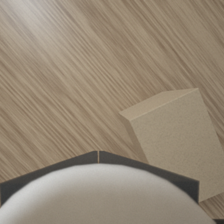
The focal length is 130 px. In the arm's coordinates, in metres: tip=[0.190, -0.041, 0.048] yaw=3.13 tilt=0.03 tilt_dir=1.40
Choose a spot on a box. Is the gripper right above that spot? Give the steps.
Box: pixel (180, 139)
Spot straight below the gripper: (98, 130)
Gap right in the image ≈ 0.082 m
Gap up in the image ≈ 0.008 m (measured parallel to the ground, though from here the point appears below the landing spot)
Image right, in the arm's axes = (cos(yaw), sin(yaw)) = (cos(3.13), sin(3.13)) = (-1.000, 0.012)
Image up, in the arm's axes = (-sin(yaw), cos(yaw)) = (-0.012, -1.000)
Move = gap right × image right + gap up × image up = 0.082 × (-1.000, 0.012) + 0.008 × (-0.012, -1.000) = (-0.082, -0.007) m
New position = tip + move = (0.190, -0.041) + (-0.082, -0.007) = (0.108, -0.048) m
Length of the move = √((-0.082)² + (-0.007)²) = 0.082 m
Lined up (within 0.02 m)? 0.082 ≥ 0.02, so no
